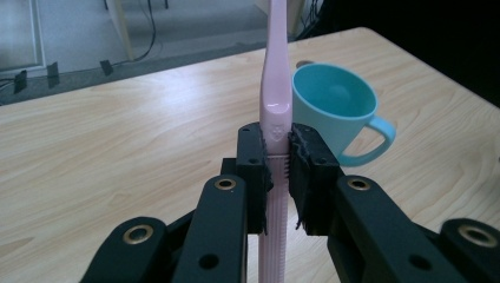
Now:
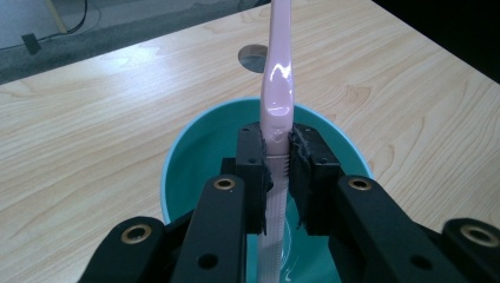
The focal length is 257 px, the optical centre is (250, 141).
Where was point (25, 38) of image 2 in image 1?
[102, 63]
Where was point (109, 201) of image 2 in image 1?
[231, 128]
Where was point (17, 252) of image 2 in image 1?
[191, 143]
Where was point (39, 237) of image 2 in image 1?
[200, 139]
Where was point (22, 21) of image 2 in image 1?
[102, 51]
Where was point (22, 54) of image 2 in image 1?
[100, 75]
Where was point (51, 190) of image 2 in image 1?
[201, 120]
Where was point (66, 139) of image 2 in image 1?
[204, 99]
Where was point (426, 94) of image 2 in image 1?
[423, 98]
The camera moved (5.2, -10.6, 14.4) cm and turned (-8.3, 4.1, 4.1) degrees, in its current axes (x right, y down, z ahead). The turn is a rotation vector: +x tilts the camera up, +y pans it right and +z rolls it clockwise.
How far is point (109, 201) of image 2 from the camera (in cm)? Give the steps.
Match in image 1: (231, 128)
Lens distortion: small
Without the rotation = (231, 128) rotated by (8.3, -4.1, -4.1) degrees = (210, 92)
Parallax in y = 92 − 201 = -109 px
Pixels from centre = 92 − 141 = -49 px
Depth = (focal length × move down − pixels from centre × move ahead) ÷ parallax = (257 × (-10.6) − (-49) × 14.4) ÷ (-109) = (-2724.2 − (-705.6)) ÷ (-109) = -2018.6 ÷ (-109) = 18.5 cm
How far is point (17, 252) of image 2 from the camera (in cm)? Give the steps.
Match in image 1: (191, 143)
Lens distortion: small
Without the rotation = (191, 143) rotated by (8.3, -4.1, -4.1) degrees = (170, 110)
Parallax in x = 170 − 17 = 153 px
Pixels from centre = 170 − 250 = -80 px
Depth = (focal length × move right − pixels from centre × move ahead) ÷ parallax = (257 × 5.2 − (-80) × 14.4) ÷ 153 = (1336.4 − (-1152)) ÷ 153 = 2488.4 ÷ 153 = 16.3 cm
